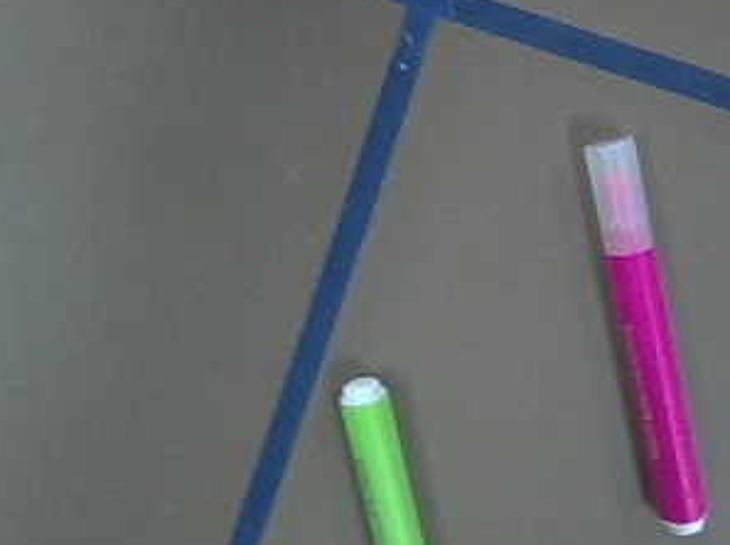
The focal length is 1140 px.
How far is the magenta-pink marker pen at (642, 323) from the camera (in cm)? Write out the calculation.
Real span ≈ 12.9 cm
Endpoints: (605, 141), (685, 533)
Apparent span = sqrt((685 - 605)^2 + (533 - 141)^2) = 400 px
Depth = focal length * real span / apparent span = 1140 * 12.9 / 400 = 36.8 cm
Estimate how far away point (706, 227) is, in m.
0.364
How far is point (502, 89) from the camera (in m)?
0.356
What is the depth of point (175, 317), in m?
0.370
